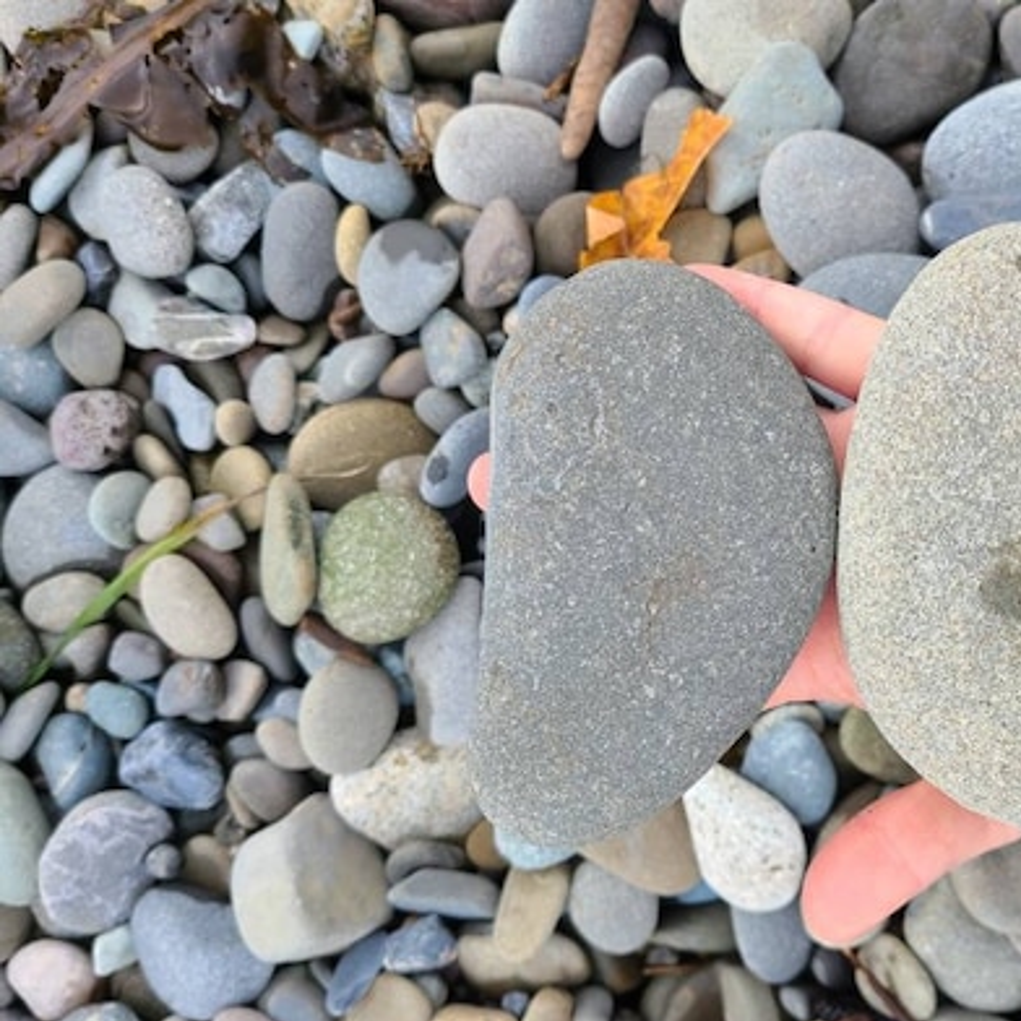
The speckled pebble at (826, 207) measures 4.0cm across.
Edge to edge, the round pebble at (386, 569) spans 3.9cm.
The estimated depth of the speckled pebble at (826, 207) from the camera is 52.3cm.
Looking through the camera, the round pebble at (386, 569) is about 52.3cm away.
